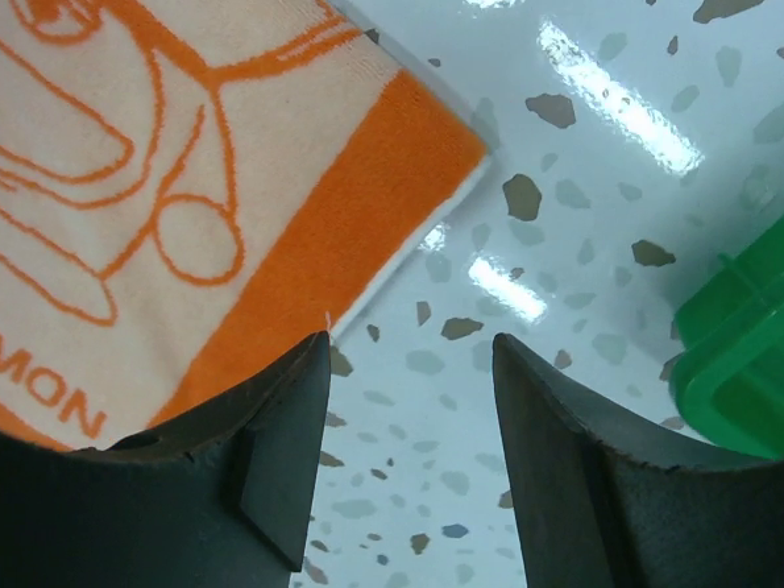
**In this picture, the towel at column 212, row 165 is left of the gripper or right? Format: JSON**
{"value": "left"}

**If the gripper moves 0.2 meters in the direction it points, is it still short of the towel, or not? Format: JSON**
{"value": false}

